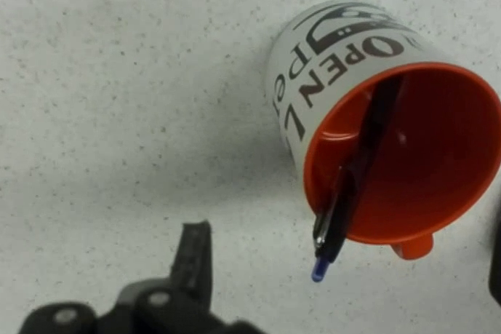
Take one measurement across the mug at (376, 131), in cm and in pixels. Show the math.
Physical size ≈ 12.1 cm
Edges: (269, 56), (476, 201)
Size in the image = √((476 - 269)² + (201 - 56)²) = 253 px
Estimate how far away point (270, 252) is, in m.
0.35
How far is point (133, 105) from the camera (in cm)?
28.8
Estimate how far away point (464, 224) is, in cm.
36.3
